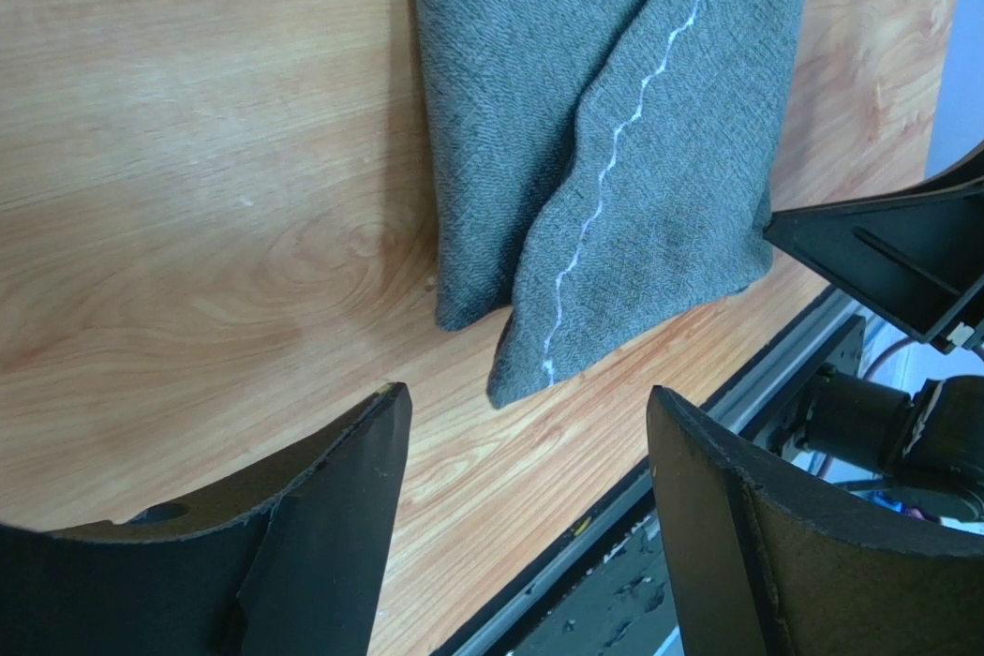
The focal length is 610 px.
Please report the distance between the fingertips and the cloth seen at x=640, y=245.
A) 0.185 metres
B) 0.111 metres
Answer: B
